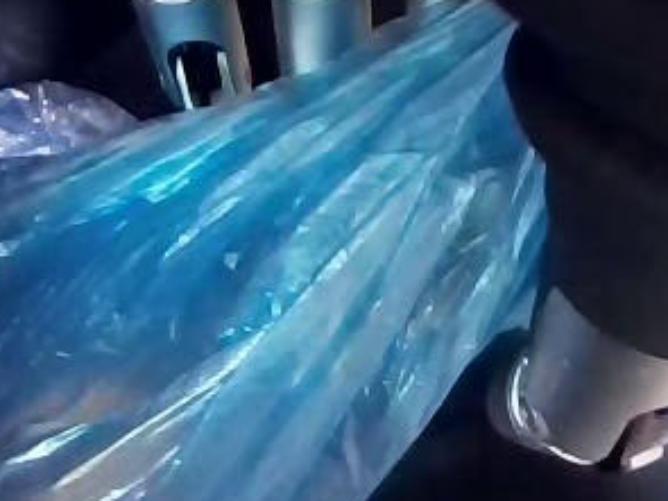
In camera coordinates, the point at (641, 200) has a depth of 6 cm.
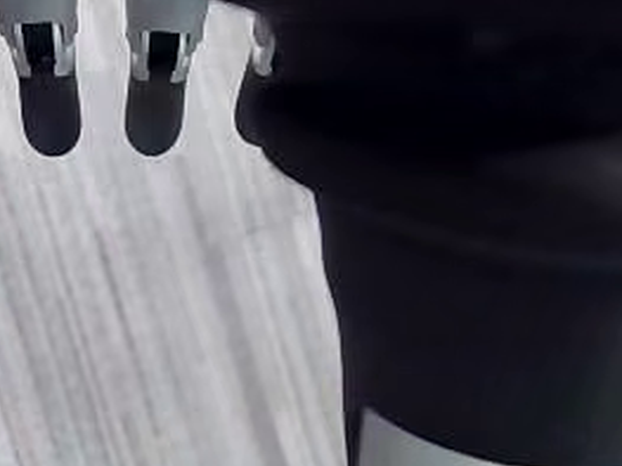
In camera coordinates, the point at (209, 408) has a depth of 68 cm.
